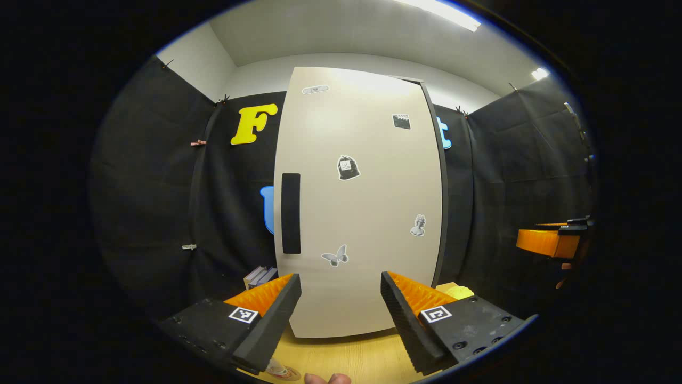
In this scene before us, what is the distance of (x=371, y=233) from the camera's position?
0.35m

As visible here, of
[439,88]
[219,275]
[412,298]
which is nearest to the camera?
[412,298]

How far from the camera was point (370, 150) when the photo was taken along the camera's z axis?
0.36m

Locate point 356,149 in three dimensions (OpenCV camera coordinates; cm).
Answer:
(3.6, -10.9, 36.0)

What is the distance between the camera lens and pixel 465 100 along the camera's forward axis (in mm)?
925

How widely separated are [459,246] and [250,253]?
4.108ft

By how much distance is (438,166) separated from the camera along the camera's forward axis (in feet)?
1.18

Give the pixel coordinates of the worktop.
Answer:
[362,360]

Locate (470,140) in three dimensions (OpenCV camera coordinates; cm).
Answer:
(94.0, -43.7, 90.9)

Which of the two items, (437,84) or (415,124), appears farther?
(437,84)

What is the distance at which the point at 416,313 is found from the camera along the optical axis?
71 mm

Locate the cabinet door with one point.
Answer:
[362,202]

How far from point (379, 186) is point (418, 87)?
0.36 m

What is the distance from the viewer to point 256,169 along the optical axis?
0.84m

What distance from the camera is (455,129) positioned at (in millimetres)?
887

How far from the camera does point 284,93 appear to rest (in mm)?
919

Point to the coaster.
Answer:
[285, 372]

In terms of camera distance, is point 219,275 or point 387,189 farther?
point 219,275

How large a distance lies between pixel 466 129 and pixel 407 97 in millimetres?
921

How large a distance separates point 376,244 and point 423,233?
116 mm
